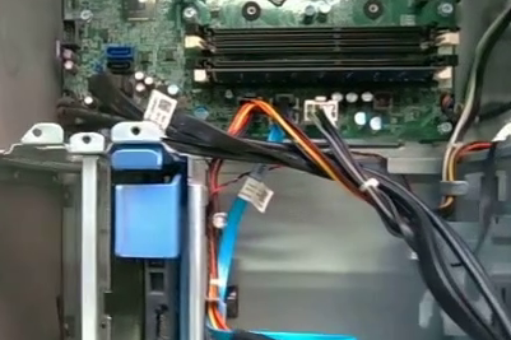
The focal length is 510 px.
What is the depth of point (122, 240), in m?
0.179
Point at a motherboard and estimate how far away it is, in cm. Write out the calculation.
Position in the image: (301, 3)
Edge pixels: (64, 19), (455, 19)
Apparent size = 455 - 64 = 391 px
Real size ≈ 24.3 cm
Distance = focal length * real size / apparent size = 510 * 24.3 / 391 = 31.7 cm
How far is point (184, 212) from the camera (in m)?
0.189
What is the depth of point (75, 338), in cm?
33.4
